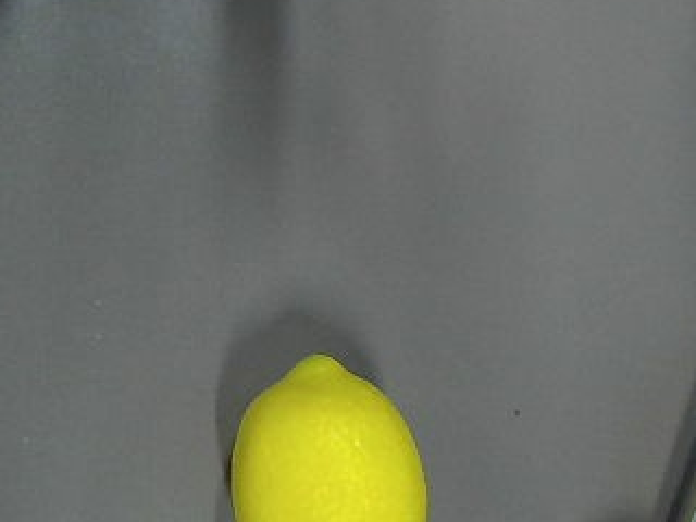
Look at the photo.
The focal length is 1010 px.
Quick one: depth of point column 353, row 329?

15 inches.

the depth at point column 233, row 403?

15 inches.

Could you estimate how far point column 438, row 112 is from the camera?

16 inches.

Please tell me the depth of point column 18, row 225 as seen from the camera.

14 inches.

